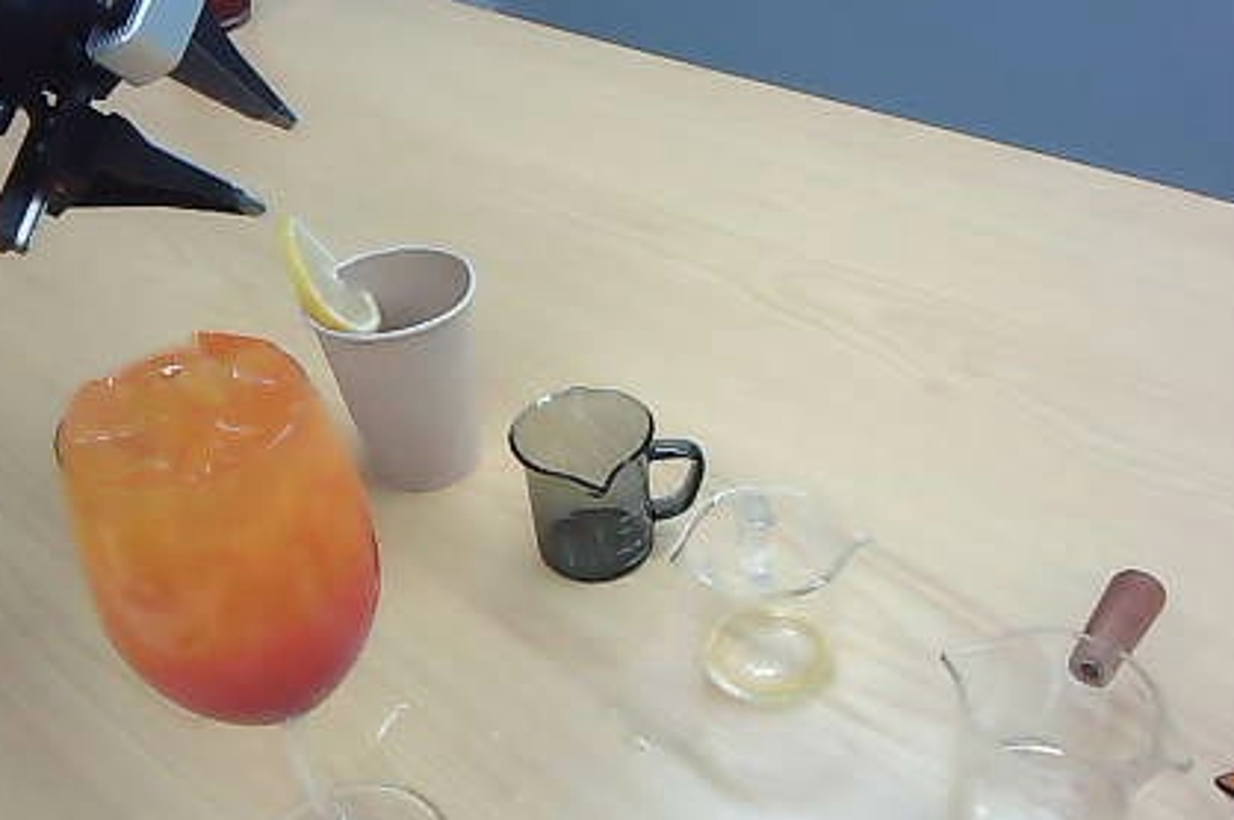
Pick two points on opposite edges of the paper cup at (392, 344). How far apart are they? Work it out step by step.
Actual size ≈ 11.1 cm
Edge pixels: (390, 249), (395, 488)
Apparent size = √((395 − 390)² + (488 − 249)²) = 239 px
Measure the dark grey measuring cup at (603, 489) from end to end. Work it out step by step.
Actual size ≈ 7.2 cm
Edge pixels: (517, 417), (651, 529)
Apparent size = √((651 − 517)² + (529 − 417)²) = 175 px
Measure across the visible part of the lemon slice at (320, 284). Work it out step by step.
Actual size ≈ 5.0 cm
Edge pixels: (283, 245), (364, 331)
Apparent size = √((364 − 283)² + (331 − 245)²) = 118 px
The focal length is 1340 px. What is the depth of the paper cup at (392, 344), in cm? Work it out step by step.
Distance = focal length × actual size ÷ apparent size = 1340 × 11.1 ÷ 239 = 62.2 cm
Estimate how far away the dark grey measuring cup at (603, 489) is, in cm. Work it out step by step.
Distance = focal length × actual size ÷ apparent size = 1340 × 7.2 ÷ 175 = 55.1 cm
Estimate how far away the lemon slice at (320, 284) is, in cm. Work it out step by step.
Distance = focal length × actual size ÷ apparent size = 1340 × 5.0 ÷ 118 = 56.8 cm
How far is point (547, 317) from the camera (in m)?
0.726
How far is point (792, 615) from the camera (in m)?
0.531
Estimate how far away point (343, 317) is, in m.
0.585
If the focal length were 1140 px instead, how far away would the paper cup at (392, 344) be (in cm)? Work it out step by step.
Distance = focal length × actual size ÷ apparent size = 1140 × 11.1 ÷ 239 = 52.9 cm
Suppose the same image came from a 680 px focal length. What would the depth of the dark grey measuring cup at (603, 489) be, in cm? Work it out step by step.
Distance = focal length × actual size ÷ apparent size = 680 × 7.2 ÷ 175 = 28.0 cm
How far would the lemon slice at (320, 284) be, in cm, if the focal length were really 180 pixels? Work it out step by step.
Distance = focal length × actual size ÷ apparent size = 180 × 5.0 ÷ 118 = 7.6 cm
